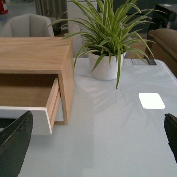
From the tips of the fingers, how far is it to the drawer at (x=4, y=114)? 28.2 cm
